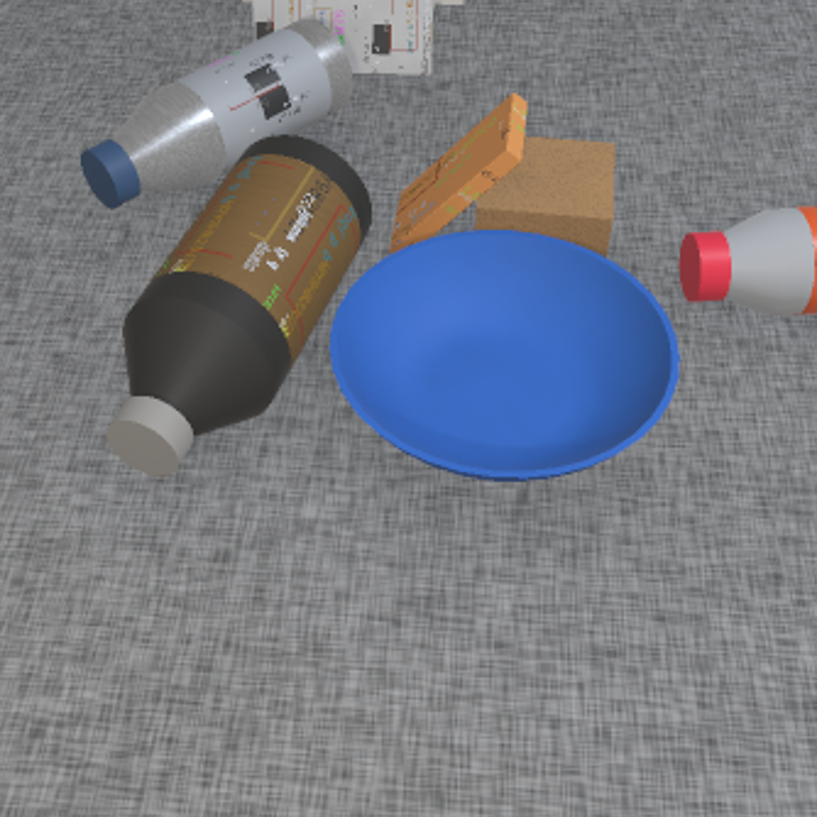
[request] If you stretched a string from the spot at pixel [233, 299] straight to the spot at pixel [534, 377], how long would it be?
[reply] Around 5 inches
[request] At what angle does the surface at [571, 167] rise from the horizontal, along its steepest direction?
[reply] Around 0°
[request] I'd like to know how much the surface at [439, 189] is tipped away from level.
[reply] Around 51°
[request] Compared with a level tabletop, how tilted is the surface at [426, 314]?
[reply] Around 38°
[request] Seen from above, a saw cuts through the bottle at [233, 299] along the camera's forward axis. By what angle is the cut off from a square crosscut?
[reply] Around 71°
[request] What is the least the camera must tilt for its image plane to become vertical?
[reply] Around 48°
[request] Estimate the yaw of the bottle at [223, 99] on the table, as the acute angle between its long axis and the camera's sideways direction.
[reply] Around 45°
